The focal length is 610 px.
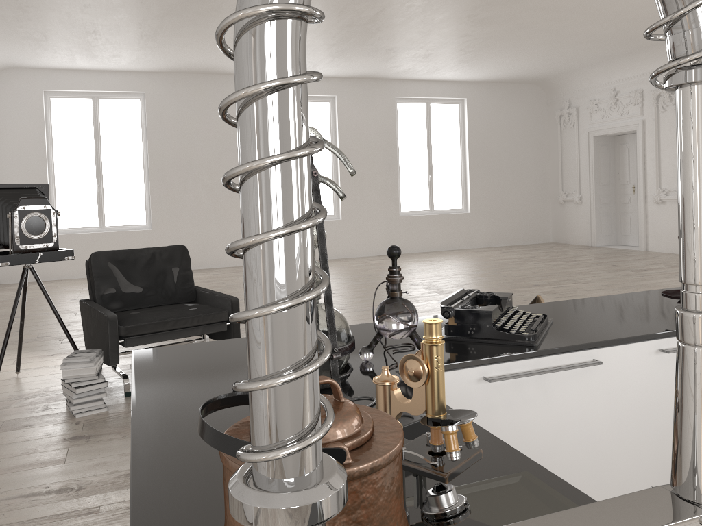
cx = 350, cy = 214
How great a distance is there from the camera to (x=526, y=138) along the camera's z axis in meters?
14.4

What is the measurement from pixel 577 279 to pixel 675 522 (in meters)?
9.05

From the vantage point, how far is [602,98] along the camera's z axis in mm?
12918

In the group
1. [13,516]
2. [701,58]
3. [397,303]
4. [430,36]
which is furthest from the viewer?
[430,36]

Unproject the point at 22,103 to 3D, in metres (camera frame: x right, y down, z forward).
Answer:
(-5.85, -1.99, 10.80)

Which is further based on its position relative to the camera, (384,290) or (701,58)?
(384,290)

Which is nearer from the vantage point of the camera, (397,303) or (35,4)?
(397,303)

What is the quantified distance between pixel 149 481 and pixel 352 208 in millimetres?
11984

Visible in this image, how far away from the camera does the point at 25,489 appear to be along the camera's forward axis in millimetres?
2876

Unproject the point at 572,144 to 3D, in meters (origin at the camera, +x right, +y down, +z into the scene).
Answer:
(5.06, -1.61, 13.87)

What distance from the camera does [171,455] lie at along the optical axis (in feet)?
3.53

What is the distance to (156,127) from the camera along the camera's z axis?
1157 cm

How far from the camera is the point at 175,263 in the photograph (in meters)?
5.14

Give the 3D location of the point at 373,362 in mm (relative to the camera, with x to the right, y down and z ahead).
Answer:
(61, 397, 1621)

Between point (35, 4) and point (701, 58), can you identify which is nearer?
point (701, 58)

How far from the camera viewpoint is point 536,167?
47.6 feet

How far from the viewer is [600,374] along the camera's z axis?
1.75m

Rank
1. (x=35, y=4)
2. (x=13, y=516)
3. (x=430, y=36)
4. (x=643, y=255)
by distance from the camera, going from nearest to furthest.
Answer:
1. (x=13, y=516)
2. (x=35, y=4)
3. (x=430, y=36)
4. (x=643, y=255)

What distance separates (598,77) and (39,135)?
1113cm

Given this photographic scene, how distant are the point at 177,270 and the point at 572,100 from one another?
37.0 feet

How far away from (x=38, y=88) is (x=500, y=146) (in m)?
9.69

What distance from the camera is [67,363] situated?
385 centimetres

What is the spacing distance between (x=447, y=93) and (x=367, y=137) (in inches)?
87.1
